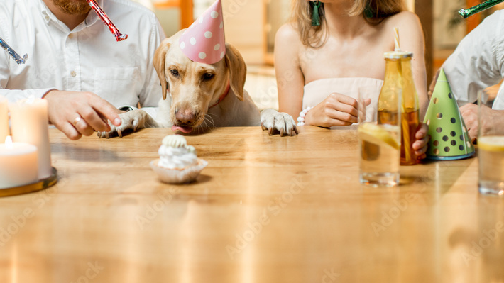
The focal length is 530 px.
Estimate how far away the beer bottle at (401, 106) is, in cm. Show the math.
Opposite edges: (395, 27), (412, 164)
Actual size ≈ 29.9 cm
Size in the image = √((412 − 395)² + (164 − 27)²) = 138 px
Distance = focal length × actual size / size in the image = 530 × 29.9 / 138 = 114.8 cm
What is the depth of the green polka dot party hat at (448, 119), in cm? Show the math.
Opposite edges: (440, 69), (473, 155)
Actual size ≈ 21.6 cm
Size in the image = √((473 − 440)² + (155 − 69)²) = 92 px
Distance = focal length × actual size / size in the image = 530 × 21.6 / 92 = 124.4 cm
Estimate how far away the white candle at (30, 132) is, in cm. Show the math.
Opposite edges: (33, 98), (38, 178)
Actual size ≈ 16.7 cm
Size in the image = √((38 − 33)² + (178 − 98)²) = 80 px
Distance = focal length × actual size / size in the image = 530 × 16.7 / 80 = 110.6 cm
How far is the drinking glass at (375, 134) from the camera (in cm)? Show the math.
Opposite edges: (375, 95), (375, 185)
Actual size ≈ 18.1 cm
Size in the image = 185 − 95 = 90 px
Distance = focal length × actual size / size in the image = 530 × 18.1 / 90 = 106.6 cm
